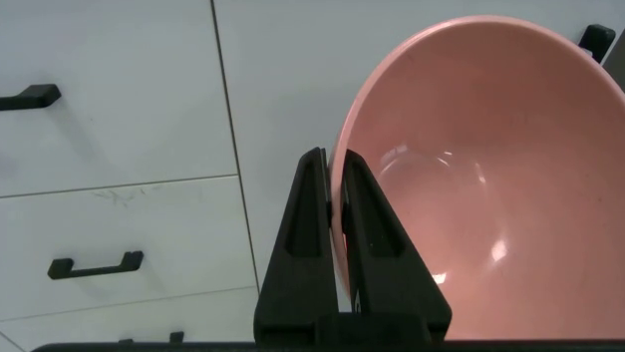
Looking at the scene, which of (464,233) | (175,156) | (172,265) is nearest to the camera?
(464,233)

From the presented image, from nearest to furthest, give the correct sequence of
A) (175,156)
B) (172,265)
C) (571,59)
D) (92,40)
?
(571,59)
(92,40)
(175,156)
(172,265)

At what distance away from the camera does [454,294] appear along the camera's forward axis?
163 millimetres

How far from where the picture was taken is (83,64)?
25.7 centimetres

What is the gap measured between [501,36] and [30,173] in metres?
0.39

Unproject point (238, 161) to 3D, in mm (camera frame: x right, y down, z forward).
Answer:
(-76, -15, 335)

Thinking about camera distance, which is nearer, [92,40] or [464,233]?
[464,233]

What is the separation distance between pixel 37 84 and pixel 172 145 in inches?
4.40

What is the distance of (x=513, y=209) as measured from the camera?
0.17 metres

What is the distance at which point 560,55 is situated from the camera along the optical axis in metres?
0.12

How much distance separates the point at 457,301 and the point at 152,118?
278 millimetres

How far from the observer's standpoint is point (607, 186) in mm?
147

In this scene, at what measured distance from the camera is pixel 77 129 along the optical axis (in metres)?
0.29

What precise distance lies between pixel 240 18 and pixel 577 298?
27.1 centimetres

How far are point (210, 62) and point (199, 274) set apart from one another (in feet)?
0.95

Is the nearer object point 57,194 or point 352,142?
point 352,142

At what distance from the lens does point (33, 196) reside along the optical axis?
32.5 cm

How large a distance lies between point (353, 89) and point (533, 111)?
6.96 inches

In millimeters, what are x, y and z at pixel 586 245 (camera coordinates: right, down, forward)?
(128, 32, 151)

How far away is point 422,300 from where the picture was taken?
0.07 metres

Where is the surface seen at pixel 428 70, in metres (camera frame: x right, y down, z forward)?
(0.048, -0.044, 0.137)

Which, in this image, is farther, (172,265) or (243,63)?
(172,265)

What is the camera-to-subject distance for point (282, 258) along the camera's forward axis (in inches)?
2.96
